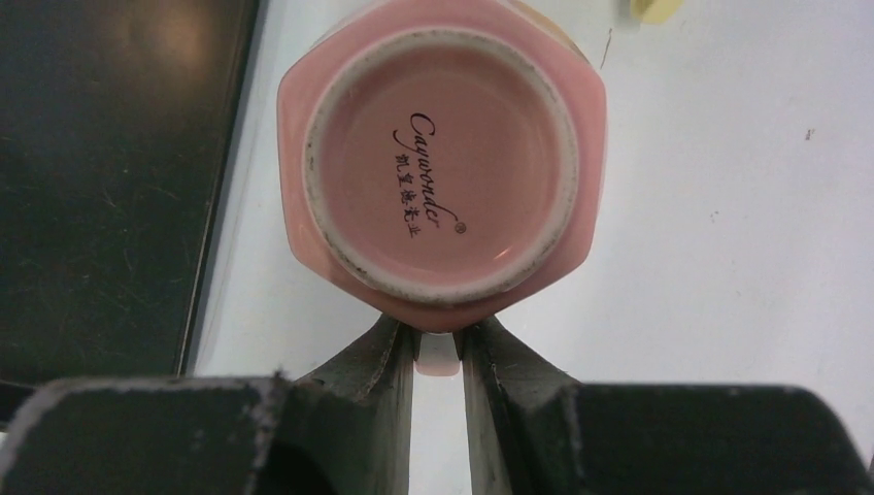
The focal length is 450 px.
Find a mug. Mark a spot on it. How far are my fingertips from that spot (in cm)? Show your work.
Where the fingertips would meet: pixel (439, 300), depth ≈ 14.9 cm
Mug: pixel (441, 103), depth ≈ 8.1 cm
Ahead = object depth - fingertip depth = 8.1 - 14.9 = -6.8 cm
Right of the fingertips ≈ 0.1 cm
Down from the fingertips ≈ -4.4 cm
Distance = sqrt(ahead^2 + right^2 + down^2) = sqrt((-6.8)^2 + 0.1^2 + (-4.4)^2) = 8.1 cm
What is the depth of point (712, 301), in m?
0.275
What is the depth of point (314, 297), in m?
0.266
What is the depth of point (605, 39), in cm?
26.8
